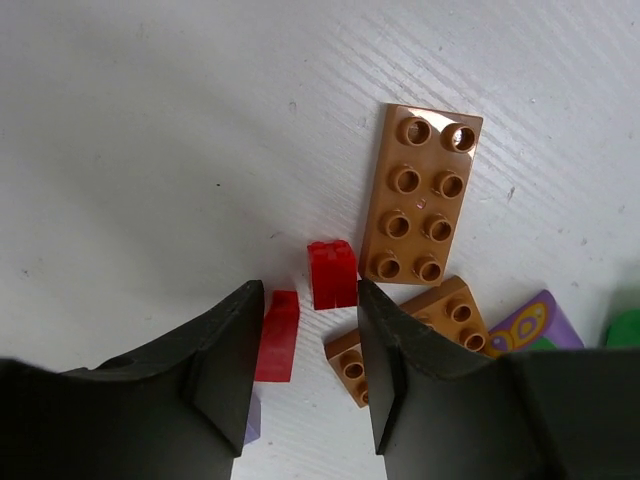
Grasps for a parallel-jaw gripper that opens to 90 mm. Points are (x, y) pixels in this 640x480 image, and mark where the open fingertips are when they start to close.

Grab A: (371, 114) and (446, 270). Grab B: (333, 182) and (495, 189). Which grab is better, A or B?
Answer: B

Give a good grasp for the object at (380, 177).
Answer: [[341, 191], [482, 206]]

